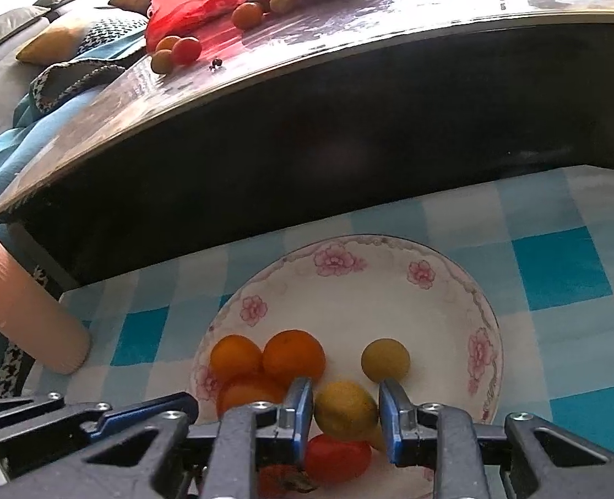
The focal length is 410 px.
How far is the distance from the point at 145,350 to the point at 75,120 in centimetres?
31.4

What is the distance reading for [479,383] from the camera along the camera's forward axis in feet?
0.575

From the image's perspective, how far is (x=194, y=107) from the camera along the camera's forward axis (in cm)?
24.8

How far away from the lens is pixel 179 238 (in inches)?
13.96

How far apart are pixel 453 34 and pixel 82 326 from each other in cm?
38.5

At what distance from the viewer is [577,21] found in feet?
0.544

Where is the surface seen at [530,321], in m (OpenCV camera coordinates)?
(0.127, 0.039, 0.207)

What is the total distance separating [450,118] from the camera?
24.5cm

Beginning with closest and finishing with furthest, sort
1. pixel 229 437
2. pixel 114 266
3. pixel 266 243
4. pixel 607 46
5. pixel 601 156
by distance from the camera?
1. pixel 229 437
2. pixel 607 46
3. pixel 601 156
4. pixel 266 243
5. pixel 114 266

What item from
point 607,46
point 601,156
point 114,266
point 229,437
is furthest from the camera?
point 114,266

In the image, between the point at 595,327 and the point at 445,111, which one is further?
the point at 445,111

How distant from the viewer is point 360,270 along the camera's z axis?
10.28 inches

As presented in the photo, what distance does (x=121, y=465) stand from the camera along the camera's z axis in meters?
0.071

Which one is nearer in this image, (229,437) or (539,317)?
(229,437)

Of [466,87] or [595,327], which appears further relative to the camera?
[466,87]

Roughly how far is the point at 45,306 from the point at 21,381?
0.123 m

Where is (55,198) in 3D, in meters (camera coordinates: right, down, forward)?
(-0.226, -0.051, 0.316)

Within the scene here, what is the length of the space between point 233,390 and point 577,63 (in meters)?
0.282

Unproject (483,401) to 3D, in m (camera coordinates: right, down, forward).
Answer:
(0.079, 0.068, 0.163)

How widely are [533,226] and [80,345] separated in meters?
0.390

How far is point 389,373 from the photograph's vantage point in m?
0.203

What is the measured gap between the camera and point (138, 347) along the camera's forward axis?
0.324 m

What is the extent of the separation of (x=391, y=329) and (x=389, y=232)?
8.3 cm
